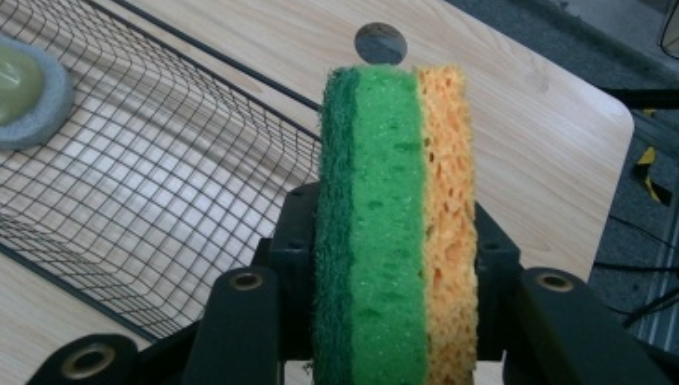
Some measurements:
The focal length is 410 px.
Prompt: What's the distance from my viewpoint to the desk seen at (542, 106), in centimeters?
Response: 37.4 cm.

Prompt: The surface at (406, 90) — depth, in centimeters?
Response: 7.2 cm.

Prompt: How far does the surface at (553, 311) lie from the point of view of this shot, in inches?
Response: 2.5 in.

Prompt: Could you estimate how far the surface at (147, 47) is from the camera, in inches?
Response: 13.1 in.

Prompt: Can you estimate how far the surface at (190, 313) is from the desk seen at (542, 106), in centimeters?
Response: 34.7 cm.

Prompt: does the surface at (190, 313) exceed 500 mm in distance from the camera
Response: No.

